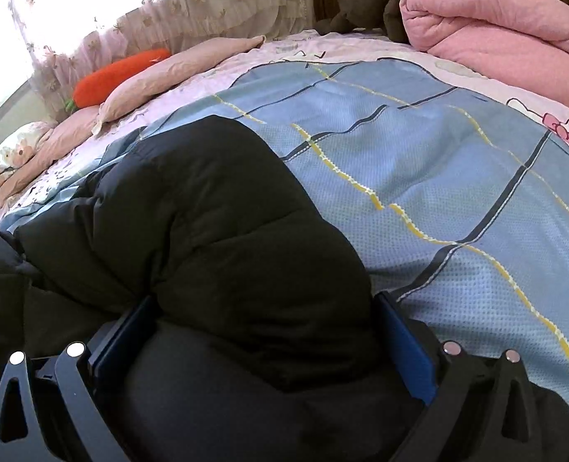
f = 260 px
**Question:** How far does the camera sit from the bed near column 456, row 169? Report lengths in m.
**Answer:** 0.17 metres.

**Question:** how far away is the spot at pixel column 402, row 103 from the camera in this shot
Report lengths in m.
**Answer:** 0.26 metres.

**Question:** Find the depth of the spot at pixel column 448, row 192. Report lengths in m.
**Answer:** 0.15 metres.

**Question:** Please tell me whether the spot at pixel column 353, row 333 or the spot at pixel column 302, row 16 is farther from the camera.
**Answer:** The spot at pixel column 302, row 16.

